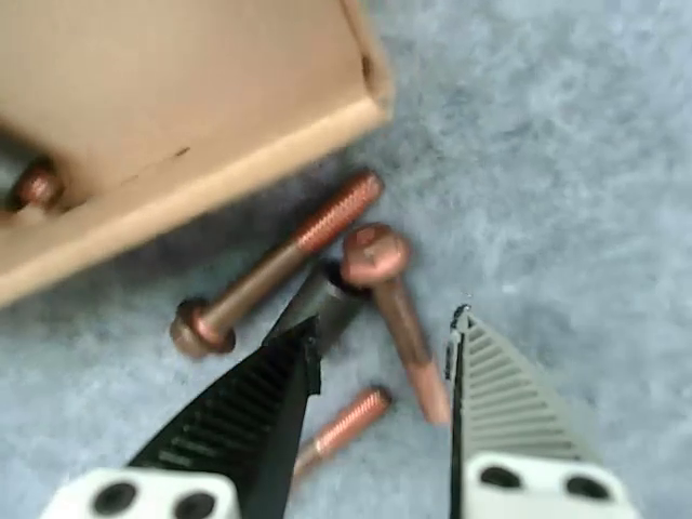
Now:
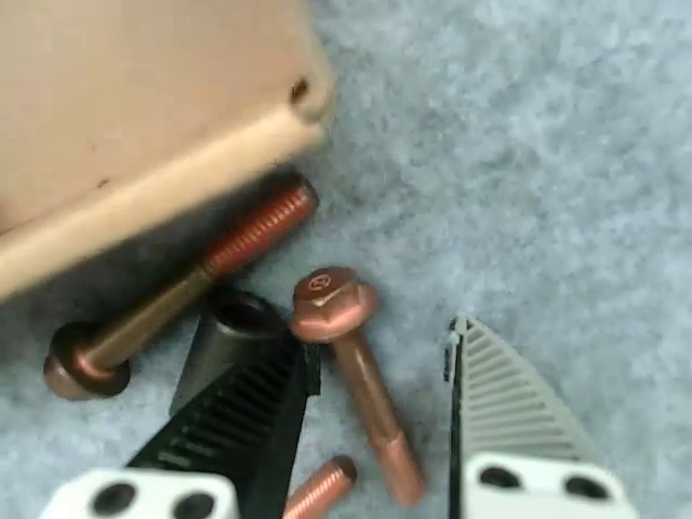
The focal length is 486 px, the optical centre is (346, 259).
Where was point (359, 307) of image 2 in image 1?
[397, 257]
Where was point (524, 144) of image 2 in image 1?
[541, 115]
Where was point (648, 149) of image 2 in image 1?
[648, 119]
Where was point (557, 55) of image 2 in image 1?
[569, 41]
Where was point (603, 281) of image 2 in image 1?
[608, 231]
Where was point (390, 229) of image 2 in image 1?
[424, 189]
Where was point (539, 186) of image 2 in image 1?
[553, 150]
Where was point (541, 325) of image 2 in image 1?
[553, 270]
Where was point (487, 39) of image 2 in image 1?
[508, 26]
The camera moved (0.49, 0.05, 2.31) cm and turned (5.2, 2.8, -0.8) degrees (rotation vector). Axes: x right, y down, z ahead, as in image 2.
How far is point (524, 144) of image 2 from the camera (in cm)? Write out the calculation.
Match in image 1: (541, 115)
Lens distortion: small
With the camera's turn undone = (541, 115) rotated by (-5.2, -2.8, 0.8) degrees = (512, 166)
Parallax in y = 166 - 144 = 22 px
Pixels from centre = 166 - 259 = -93 px
Depth = (focal length * move down - pixels from centre * move ahead) / parallax = (486 * 0.05 - (-93) * 2.31) / 22 = (24.3 - (-214.83)) / 22 = 239.13 / 22 = 10.9 cm
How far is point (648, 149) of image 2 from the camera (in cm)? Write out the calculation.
Match in image 1: (648, 119)
Lens distortion: small
With the camera's turn undone = (648, 119) rotated by (-5.2, -2.8, 0.8) degrees = (612, 173)
Parallax in x = 612 - 648 = -36 px
Pixels from centre = 612 - 346 = 266 px
Depth = (focal length * move right - pixels from centre * move ahead) / parallax = (486 * 0.49 - 266 * 2.31) / (-36) = (238.14 - 614.46) / (-36) = -376.32 / (-36) = 10.5 cm
